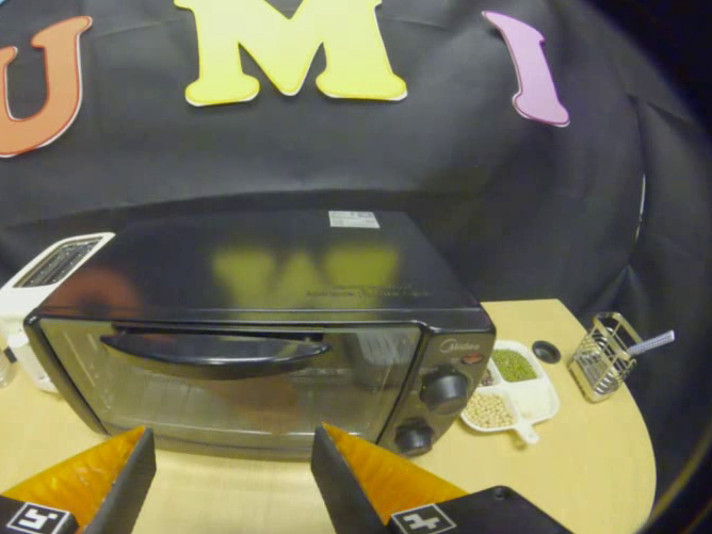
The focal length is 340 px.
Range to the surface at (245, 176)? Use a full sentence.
Along the camera's viewing axis, the surface at (245, 176) is 19.7 in out.
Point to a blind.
There isn't a blind in this view.
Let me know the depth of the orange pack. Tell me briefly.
I don't see any orange pack in this image.
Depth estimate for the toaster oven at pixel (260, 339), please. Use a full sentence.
The camera sees the toaster oven at pixel (260, 339) at a depth of 7.1 in.
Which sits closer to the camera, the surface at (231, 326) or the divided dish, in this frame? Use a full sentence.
The surface at (231, 326) and the divided dish differ in depth, and the closer of them is the surface at (231, 326).
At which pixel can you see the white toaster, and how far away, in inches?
(38, 287), 9.7 in
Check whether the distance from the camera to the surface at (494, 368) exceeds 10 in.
Yes.
